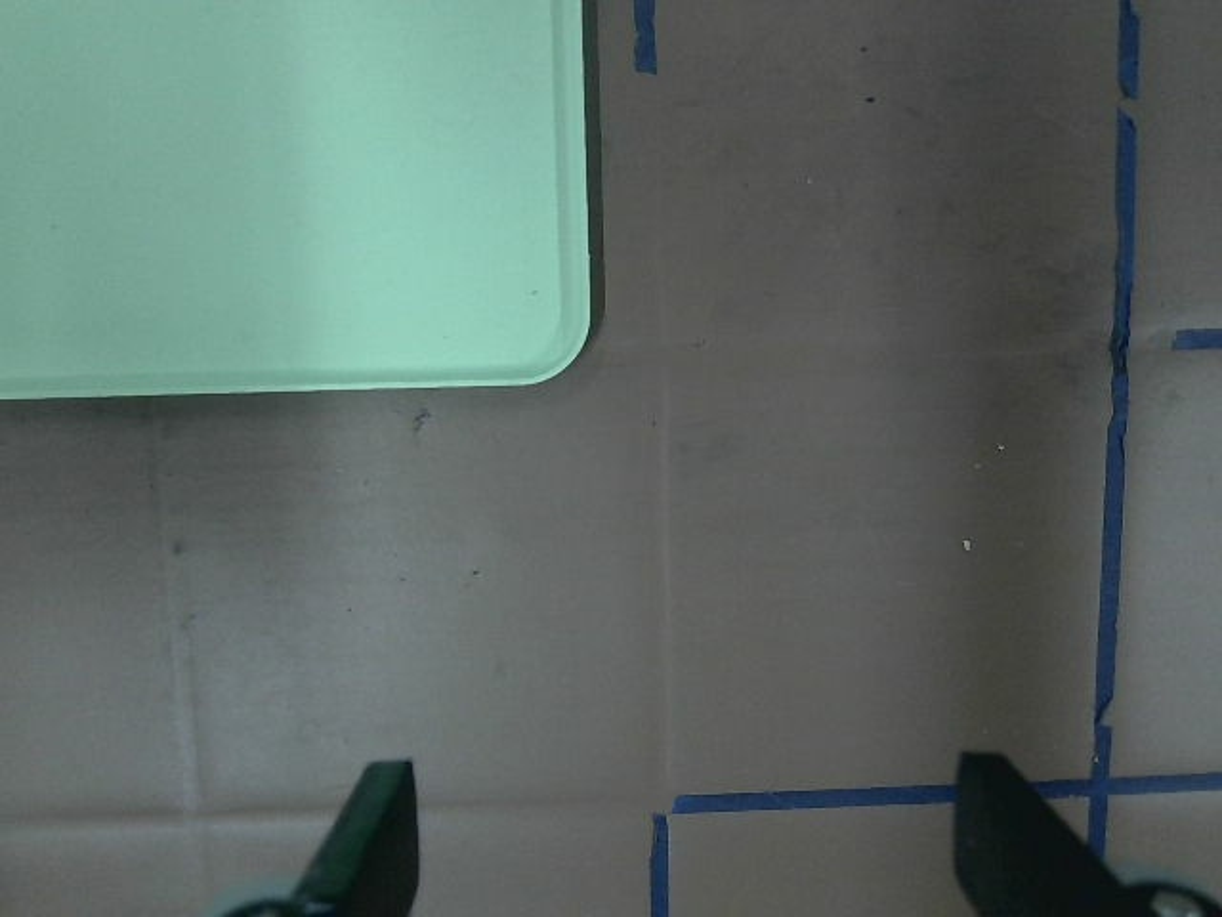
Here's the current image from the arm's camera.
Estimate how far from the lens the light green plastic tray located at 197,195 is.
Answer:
42.6 cm
